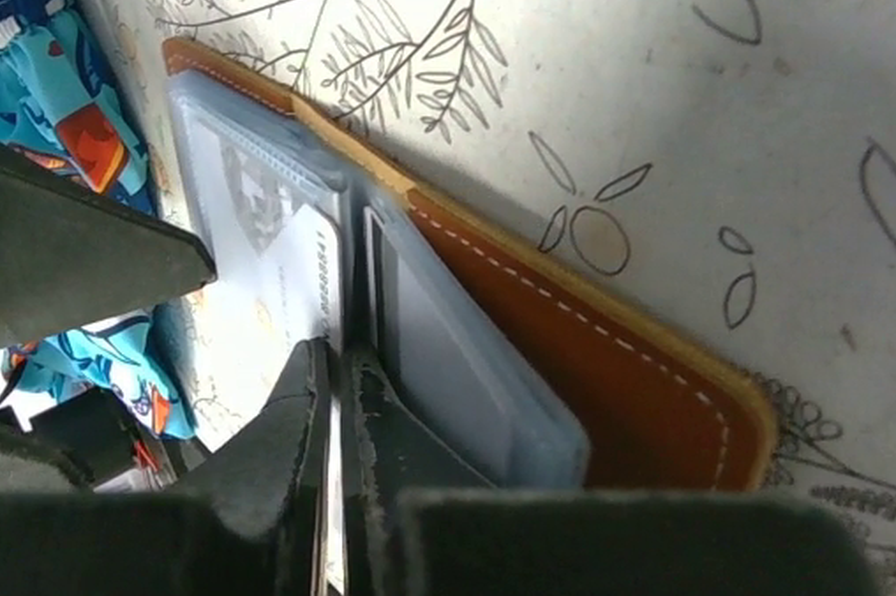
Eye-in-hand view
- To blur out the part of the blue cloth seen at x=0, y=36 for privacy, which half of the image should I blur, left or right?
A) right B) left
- B
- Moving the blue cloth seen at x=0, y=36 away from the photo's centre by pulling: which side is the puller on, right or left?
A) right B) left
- B
